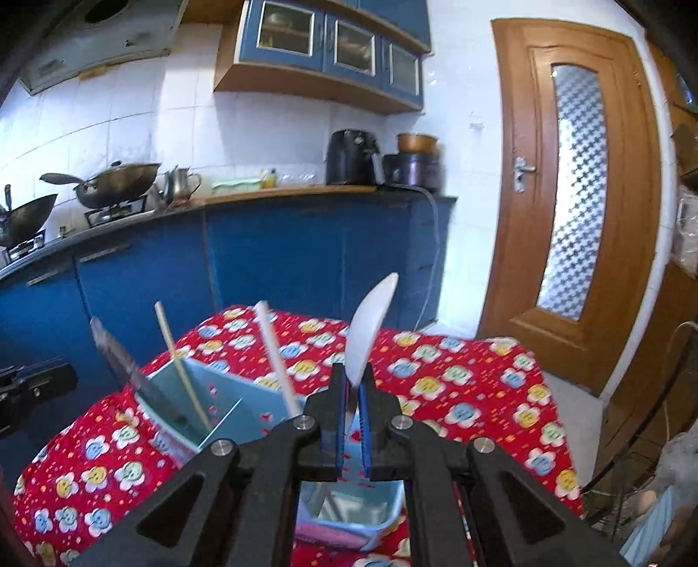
what is distance of the light-blue utensil holder near 244,392 to the camera
I need it in mm. Digits only.
Answer:
177
Please report the distance between the lens and the wooden chopstick near 179,362. I need it in mm. Digits only.
Answer:
185
Where along the depth axis is the white chopstick near 274,353, counting from the camera? I need it in mm. Digits only.
Answer:
165
In this picture, how far from the camera is the white spoon near 371,322? I need it in mm. Digits only.
Answer:
102
Estimate the distance that separates the white chopstick near 274,353 and the knife near 127,366. I need it in mm. Digits only.
Answer:
112
Looking at this photo, what's the depth of the knife near 127,366? I need it in mm. Digits only.
Answer:
135
Please report the distance between the lens and pixel 308,332. I need it in mm. Digits only.
Answer:
430
